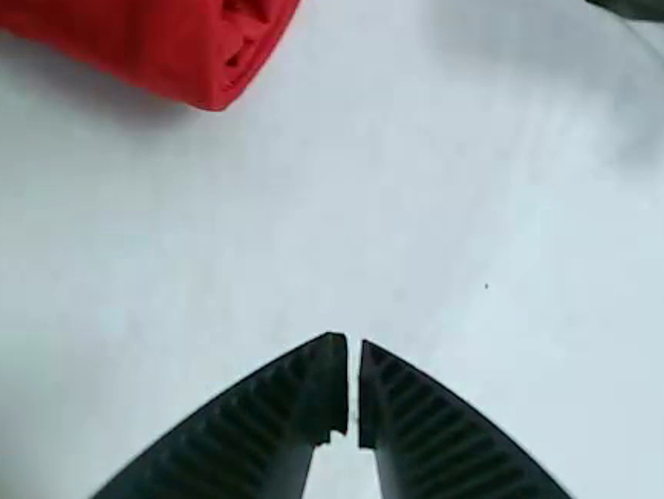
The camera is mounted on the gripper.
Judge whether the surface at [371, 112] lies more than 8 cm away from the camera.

yes

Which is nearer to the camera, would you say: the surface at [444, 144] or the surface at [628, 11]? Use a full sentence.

Between the surface at [444, 144] and the surface at [628, 11], the one more in the foreground is the surface at [628, 11].

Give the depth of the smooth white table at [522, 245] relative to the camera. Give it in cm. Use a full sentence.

The distance from the camera to the smooth white table at [522, 245] is 19.6 cm.

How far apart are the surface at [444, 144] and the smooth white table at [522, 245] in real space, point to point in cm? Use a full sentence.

Between the surface at [444, 144] and the smooth white table at [522, 245], the distance is 3.8 cm.

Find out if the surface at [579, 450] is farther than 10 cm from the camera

yes

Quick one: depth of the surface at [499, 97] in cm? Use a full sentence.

From the viewpoint of this photo, the surface at [499, 97] is 18.9 cm away.

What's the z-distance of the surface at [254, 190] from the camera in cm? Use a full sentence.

Along the camera's viewing axis, the surface at [254, 190] is 18.4 cm out.

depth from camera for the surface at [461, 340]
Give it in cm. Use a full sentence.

The surface at [461, 340] sits 19.8 cm from the camera.

